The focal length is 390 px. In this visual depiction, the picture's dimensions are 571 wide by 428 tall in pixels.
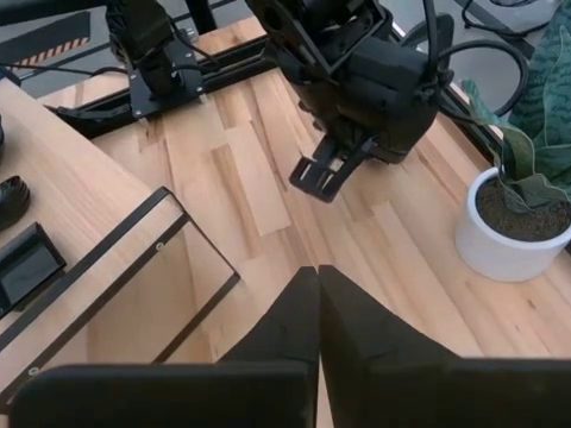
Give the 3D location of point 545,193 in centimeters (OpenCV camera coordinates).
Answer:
(18.7, -1.5, 27.7)

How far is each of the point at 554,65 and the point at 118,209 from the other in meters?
0.360

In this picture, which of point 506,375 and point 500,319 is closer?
point 506,375

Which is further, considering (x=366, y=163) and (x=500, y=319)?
(x=366, y=163)

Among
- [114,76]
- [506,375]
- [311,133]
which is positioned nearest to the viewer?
[506,375]

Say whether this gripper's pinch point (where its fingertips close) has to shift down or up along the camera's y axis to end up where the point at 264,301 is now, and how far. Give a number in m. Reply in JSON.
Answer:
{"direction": "down", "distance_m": 0.078}

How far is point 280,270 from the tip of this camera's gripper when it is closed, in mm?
340

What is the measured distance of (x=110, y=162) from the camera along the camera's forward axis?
1.249 feet

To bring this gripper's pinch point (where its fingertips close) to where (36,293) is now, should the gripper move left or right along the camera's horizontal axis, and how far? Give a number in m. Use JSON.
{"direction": "left", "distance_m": 0.206}

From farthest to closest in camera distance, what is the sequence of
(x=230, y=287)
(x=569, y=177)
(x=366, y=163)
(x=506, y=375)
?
(x=366, y=163) > (x=230, y=287) > (x=569, y=177) > (x=506, y=375)

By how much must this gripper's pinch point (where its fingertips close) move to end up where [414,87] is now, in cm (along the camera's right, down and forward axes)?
(8.1, -10.8, 16.1)

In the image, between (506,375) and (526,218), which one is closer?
(506,375)

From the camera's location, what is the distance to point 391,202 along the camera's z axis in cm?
46.6

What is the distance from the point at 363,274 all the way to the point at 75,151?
33.3cm

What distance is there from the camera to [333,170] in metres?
0.411

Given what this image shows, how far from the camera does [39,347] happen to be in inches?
11.19

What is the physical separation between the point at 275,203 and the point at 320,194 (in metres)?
0.108

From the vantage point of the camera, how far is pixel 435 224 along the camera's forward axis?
1.440ft

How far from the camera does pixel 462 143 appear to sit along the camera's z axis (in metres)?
0.494

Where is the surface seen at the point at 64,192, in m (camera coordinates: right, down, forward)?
(-0.214, -0.021, 0.370)

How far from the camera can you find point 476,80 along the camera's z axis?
5.680ft

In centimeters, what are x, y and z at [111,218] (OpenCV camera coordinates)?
(-15.5, 0.4, 34.2)

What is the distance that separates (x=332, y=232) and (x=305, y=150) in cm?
13.9

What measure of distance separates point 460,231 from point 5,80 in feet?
1.975

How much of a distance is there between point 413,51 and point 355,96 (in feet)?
0.165

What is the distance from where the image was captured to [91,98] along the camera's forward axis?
71.1 cm

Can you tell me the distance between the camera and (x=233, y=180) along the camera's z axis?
53.5 centimetres
